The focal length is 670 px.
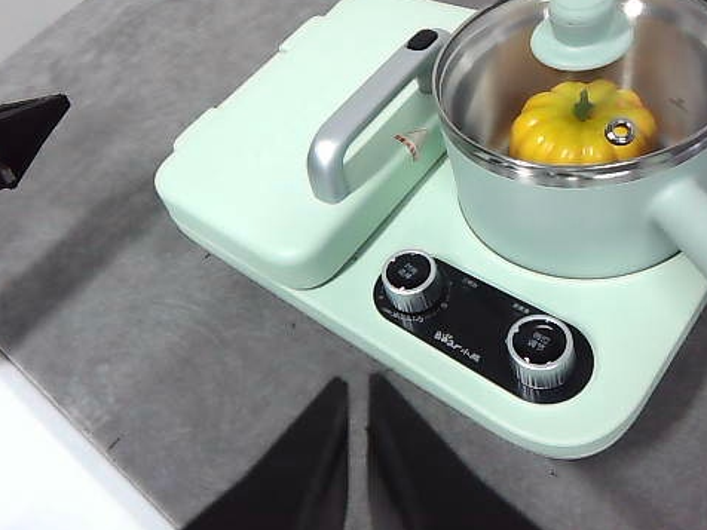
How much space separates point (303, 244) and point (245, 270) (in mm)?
68

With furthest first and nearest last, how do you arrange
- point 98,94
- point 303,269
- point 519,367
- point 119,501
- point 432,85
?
point 98,94
point 119,501
point 303,269
point 432,85
point 519,367

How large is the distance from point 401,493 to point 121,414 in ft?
1.42

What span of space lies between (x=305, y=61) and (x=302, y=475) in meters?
0.46

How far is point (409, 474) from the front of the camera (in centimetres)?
8.6

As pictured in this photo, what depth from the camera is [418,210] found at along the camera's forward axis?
17.22 inches

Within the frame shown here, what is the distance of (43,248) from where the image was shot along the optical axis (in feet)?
1.96

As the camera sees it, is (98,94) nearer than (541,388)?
No

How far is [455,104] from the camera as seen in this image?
383 mm

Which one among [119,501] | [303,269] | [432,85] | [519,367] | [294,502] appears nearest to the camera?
[294,502]

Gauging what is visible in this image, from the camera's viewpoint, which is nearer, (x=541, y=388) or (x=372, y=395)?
(x=372, y=395)

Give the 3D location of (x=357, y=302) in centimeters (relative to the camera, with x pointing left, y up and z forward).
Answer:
(-0.2, -2.3, 40.8)

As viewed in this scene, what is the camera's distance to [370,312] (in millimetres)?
401

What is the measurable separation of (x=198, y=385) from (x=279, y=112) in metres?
0.20

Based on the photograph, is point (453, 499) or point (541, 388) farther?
point (541, 388)

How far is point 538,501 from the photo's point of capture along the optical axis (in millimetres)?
369

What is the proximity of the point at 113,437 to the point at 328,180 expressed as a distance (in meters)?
0.23

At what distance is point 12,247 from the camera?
610mm

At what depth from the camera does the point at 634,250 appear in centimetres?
35.3

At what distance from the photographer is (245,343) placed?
0.48m

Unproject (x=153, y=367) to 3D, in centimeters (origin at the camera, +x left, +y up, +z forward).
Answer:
(14.5, -7.4, 49.0)

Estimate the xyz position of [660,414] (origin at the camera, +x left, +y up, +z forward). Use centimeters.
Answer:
(-17.1, -8.3, 37.8)

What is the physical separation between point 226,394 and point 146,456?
64mm
